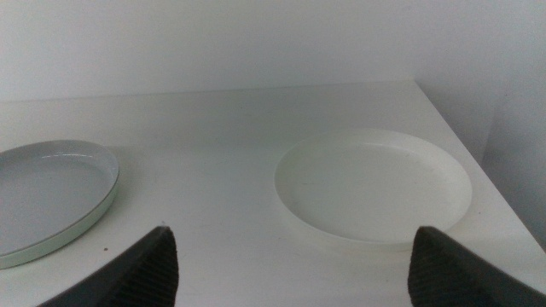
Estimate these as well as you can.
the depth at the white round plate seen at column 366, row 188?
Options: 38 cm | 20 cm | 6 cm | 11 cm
38 cm
